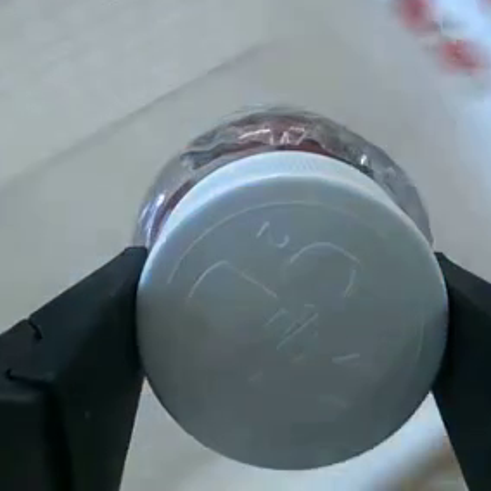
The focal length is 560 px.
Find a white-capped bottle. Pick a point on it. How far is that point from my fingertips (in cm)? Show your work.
Where the fingertips would meet: at (290, 283), depth ≈ 11.0 cm
White-capped bottle: at (291, 308), depth ≈ 8.4 cm
Forward = object depth - fingertip depth = 8.4 - 11.0 = -2.6 cm
Right of the fingertips ≈ -0.2 cm
Down from the fingertips ≈ 0.0 cm
Distance = √(forward² + right² + down²) = √((-2.6)² + (-0.2)² + 0.0²) = 2.6 cm
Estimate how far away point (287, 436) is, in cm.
8.8
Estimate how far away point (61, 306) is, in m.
0.079
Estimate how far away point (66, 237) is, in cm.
43.1
